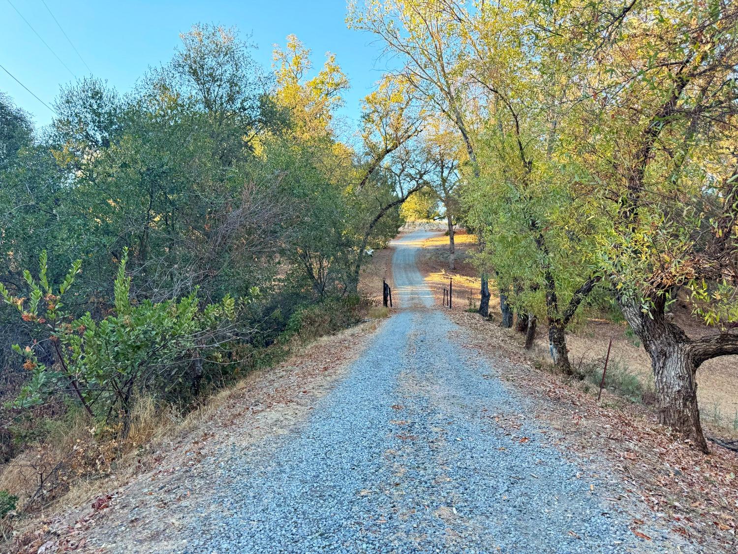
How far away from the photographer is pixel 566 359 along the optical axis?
10.5m

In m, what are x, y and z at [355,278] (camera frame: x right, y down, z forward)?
(-0.66, 0.10, 19.55)

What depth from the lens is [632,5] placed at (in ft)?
14.0

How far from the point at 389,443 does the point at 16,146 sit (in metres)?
17.9

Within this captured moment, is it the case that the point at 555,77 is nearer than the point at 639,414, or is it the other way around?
the point at 555,77

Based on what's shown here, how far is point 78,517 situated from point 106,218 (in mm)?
7599

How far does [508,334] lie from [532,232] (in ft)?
21.3

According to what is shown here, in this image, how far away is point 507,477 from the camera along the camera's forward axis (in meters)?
4.38

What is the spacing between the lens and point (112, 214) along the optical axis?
373 inches

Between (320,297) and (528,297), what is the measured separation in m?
9.28

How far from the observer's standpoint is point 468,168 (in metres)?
14.4

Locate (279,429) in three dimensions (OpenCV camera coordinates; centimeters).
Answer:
(-130, 221, 582)

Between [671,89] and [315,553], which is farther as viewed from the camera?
[671,89]

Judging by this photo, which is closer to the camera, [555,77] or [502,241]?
[555,77]

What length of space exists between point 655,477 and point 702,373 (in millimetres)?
17824

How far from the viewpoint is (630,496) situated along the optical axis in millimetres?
4062

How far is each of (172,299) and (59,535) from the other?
376 cm

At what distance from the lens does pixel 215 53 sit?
1438 cm

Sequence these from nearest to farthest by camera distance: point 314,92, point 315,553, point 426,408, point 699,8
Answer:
point 315,553, point 699,8, point 426,408, point 314,92

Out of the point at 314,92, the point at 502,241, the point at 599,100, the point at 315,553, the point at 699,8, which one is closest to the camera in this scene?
the point at 315,553

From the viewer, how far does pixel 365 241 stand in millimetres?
19953

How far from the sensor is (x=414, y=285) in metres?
31.3

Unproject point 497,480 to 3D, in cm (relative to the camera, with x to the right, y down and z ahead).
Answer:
(138, 219, 431)
